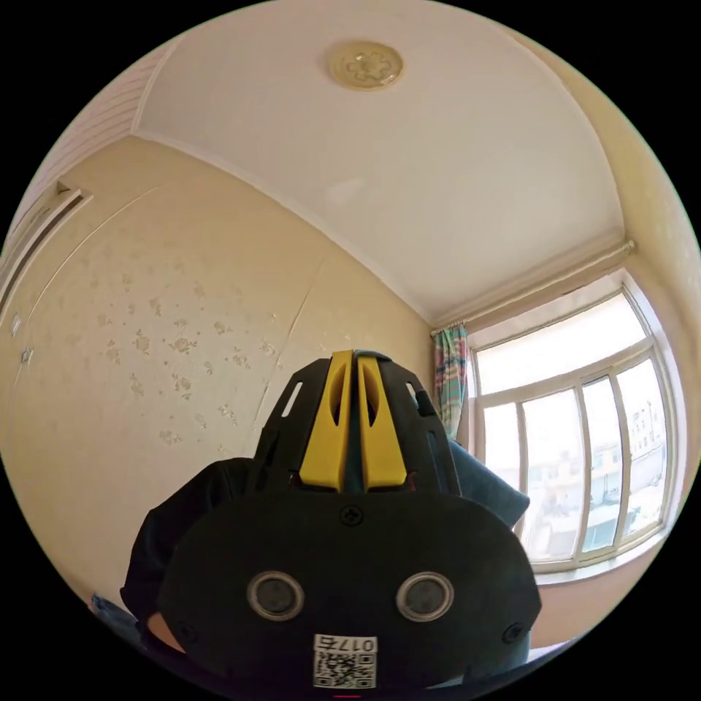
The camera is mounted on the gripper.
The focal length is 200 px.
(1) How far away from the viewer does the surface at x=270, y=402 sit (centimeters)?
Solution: 79.0cm from the camera.
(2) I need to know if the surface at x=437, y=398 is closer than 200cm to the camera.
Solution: Yes
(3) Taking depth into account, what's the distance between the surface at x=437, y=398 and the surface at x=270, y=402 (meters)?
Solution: About 1.367m, straight-line.
